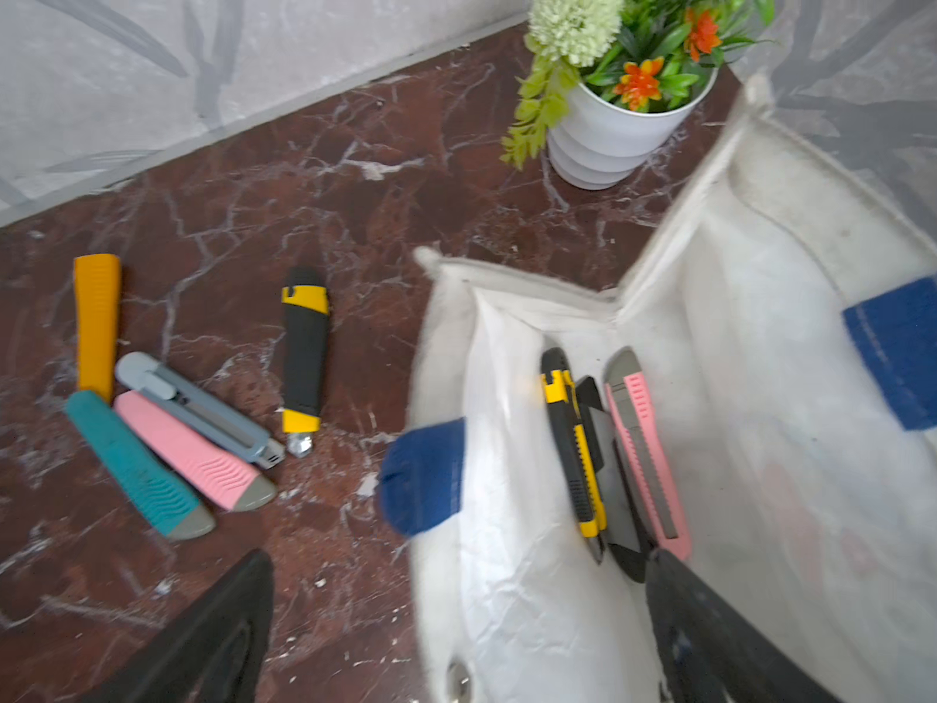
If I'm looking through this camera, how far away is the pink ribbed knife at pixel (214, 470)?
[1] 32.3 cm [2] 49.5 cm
[1]
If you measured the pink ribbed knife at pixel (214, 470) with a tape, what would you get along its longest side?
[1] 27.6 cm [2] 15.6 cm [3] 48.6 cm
[2]
